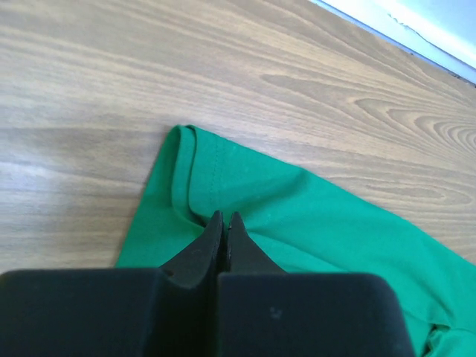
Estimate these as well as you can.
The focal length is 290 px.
1. What is the remaining forward travel for the fingers to reach the cloth near [313, 227]?
A) 0.06 m
B) 0.04 m
B)
2. In image terms, is the cloth near [313, 227] left of the end effector?
A) Yes
B) No
B)
